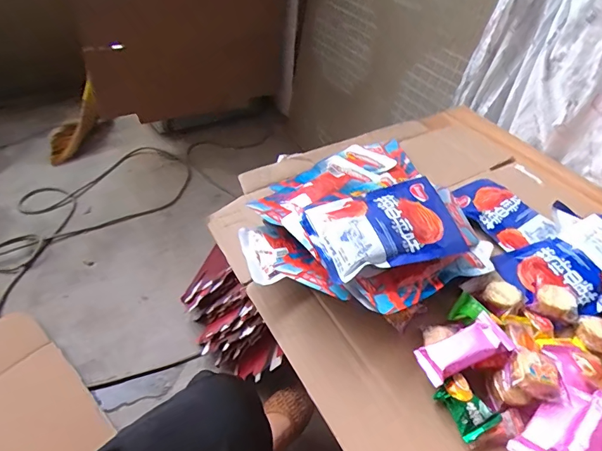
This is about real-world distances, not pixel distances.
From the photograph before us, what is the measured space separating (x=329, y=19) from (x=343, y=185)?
86.0 centimetres

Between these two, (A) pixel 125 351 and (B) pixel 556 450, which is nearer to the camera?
(B) pixel 556 450

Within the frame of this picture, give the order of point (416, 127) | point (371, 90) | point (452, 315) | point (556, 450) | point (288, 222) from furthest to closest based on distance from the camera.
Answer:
point (371, 90), point (416, 127), point (288, 222), point (452, 315), point (556, 450)

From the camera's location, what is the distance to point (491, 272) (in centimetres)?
52.7

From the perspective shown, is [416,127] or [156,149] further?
[156,149]

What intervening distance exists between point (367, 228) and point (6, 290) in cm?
106.0

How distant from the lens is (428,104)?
1.036 metres

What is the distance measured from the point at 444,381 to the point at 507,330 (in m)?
0.110

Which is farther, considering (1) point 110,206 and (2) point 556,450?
(1) point 110,206

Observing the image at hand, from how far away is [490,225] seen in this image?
23.52 inches

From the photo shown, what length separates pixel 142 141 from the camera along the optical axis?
4.912ft

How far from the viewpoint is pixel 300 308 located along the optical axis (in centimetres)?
52.0

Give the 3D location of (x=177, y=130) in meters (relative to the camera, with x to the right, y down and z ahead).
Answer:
(-0.472, -0.361, 1.563)

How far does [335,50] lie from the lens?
136.8 cm

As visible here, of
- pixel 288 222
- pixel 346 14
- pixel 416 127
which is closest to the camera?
pixel 288 222

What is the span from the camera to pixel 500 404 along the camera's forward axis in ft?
1.360

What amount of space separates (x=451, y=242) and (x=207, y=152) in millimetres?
1209

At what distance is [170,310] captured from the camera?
101.6 centimetres

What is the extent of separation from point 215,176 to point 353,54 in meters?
0.672

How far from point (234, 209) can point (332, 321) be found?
22.9 cm

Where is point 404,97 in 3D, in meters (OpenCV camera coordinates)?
(0.265, -0.328, 1.049)

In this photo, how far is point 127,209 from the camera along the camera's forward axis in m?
1.358

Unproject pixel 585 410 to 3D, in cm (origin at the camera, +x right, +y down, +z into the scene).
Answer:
(26.3, 17.2, 38.0)
